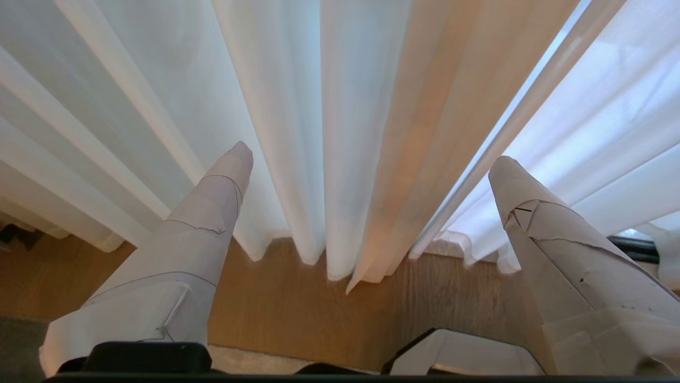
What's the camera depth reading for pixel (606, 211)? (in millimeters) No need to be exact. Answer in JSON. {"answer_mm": 763}
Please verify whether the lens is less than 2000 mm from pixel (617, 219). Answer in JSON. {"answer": true}
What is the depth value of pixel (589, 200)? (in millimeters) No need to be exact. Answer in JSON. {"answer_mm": 762}
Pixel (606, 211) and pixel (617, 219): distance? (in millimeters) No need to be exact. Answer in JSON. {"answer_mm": 48}
